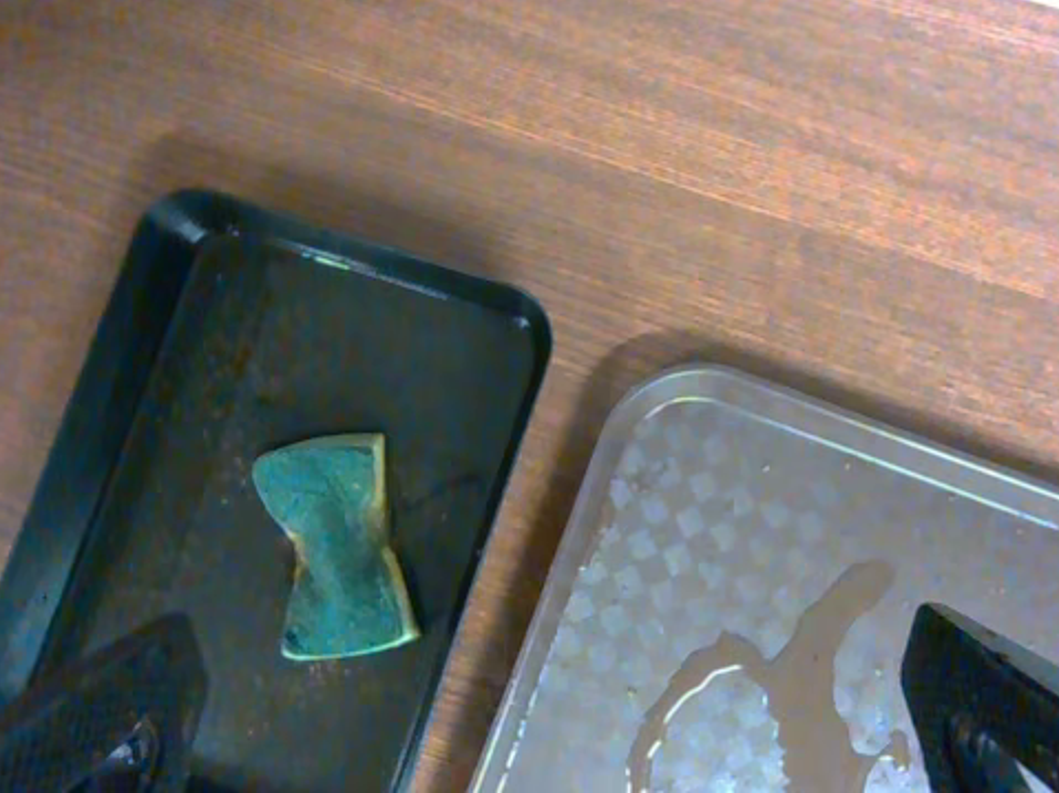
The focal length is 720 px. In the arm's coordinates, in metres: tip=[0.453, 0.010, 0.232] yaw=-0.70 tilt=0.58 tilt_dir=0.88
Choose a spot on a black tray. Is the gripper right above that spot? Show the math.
Black tray: at (149, 407)
Spot straight below the gripper: (560, 534)
Error right in the picture ≈ -0.196 m
Error up in the picture ≈ 0.057 m
Picture right, in the arm's axes = (cos(yaw), sin(yaw)) = (cos(-0.70), sin(-0.70)) = (0.765, -0.644)
Picture up, in the arm's axes = (-sin(yaw), cos(yaw)) = (0.644, 0.765)
Move = error right × picture right + error up × picture up = -0.196 × (0.765, -0.644) + 0.057 × (0.644, 0.765) = (-0.113, 0.170) m
New position = tip + move = (0.453, 0.010) + (-0.113, 0.170) = (0.340, 0.180) m
Length of the move = √((-0.113)² + 0.170²) = 0.204 m
Lined up (within 0.02 m)? 0.204 ≥ 0.02, so no
